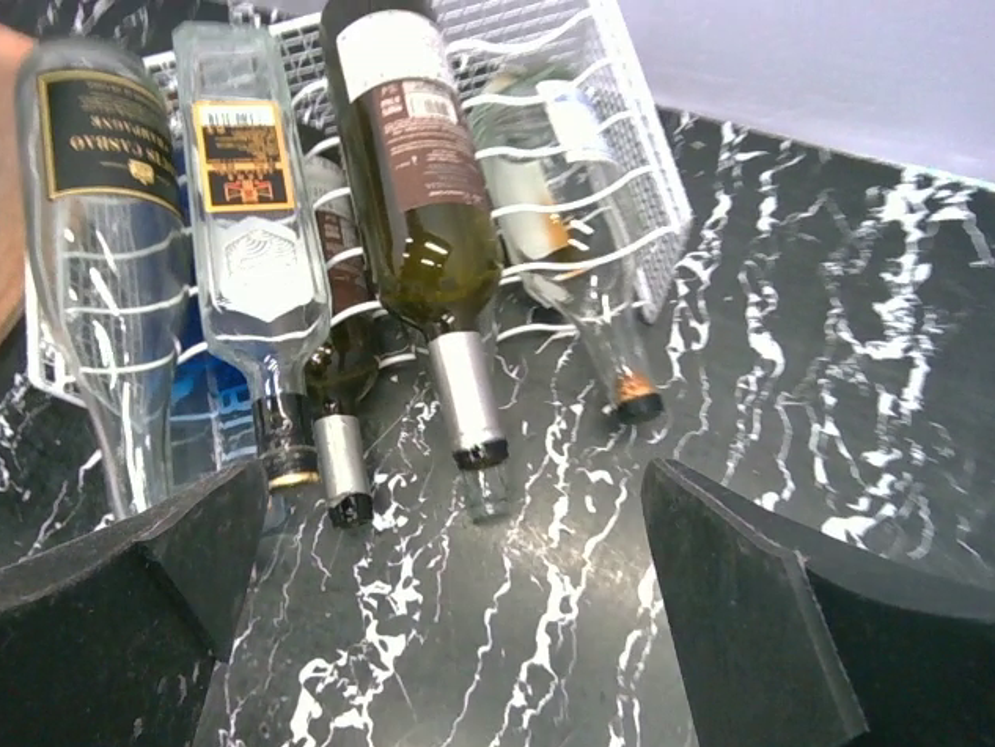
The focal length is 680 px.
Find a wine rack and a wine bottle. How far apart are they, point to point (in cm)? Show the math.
Wine rack: at (546, 35), depth ≈ 44.6 cm
Wine bottle: at (407, 145), depth ≈ 35.5 cm
Difference across the image ≈ 13.4 cm
Depth difference = 44.6 − 35.5 = 9.1 cm
Distance = √(difference across the image² + depth difference²) = √(13.4² + 9.1²) = 16.2 cm
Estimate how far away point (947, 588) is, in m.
0.078
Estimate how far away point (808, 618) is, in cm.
7.9
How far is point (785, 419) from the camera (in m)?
0.467
